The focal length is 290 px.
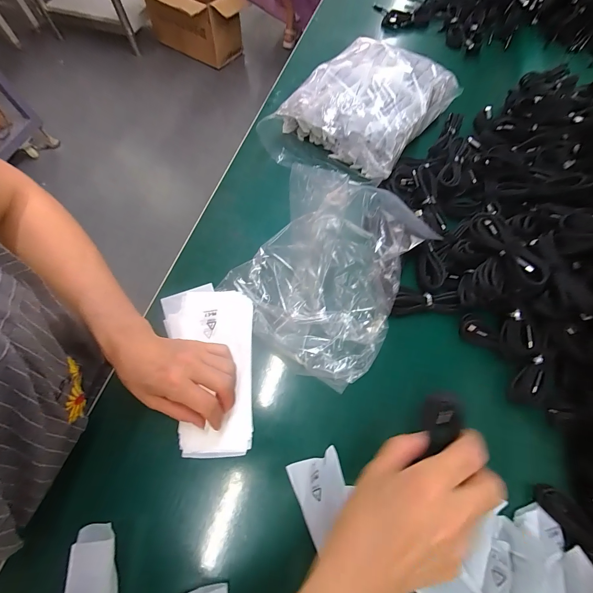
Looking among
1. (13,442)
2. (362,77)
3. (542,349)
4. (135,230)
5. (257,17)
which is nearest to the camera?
(13,442)

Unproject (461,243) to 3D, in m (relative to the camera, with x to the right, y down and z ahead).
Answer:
(0.208, -0.068, 0.368)

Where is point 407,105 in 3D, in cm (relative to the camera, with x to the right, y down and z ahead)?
(16.6, -28.8, 44.0)

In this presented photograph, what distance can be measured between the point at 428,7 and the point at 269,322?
0.755 m

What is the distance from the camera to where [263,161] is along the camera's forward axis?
479 mm

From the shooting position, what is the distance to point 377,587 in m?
0.178

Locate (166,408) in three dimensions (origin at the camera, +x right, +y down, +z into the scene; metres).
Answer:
(-0.129, 0.111, 0.294)

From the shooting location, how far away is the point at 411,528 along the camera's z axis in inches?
7.35

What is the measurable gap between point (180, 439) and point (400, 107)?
0.536 metres

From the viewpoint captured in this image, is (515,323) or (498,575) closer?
(498,575)

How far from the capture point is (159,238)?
2.099 meters

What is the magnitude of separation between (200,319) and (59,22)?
186.6cm

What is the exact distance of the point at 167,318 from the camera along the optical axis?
37.1 cm

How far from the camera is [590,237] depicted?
0.300 m

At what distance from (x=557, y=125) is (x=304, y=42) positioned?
47.8cm

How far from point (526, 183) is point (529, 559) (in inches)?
16.66

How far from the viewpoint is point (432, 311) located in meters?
0.382

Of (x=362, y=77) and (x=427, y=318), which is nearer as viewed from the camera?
(x=427, y=318)

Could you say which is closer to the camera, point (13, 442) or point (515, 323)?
point (13, 442)

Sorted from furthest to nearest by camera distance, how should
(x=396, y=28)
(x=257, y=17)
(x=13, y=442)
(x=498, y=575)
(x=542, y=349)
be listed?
(x=257, y=17)
(x=396, y=28)
(x=542, y=349)
(x=498, y=575)
(x=13, y=442)

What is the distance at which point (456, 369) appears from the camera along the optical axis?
0.363 meters

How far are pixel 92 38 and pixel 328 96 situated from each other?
1740mm

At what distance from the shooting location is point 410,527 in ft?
0.614
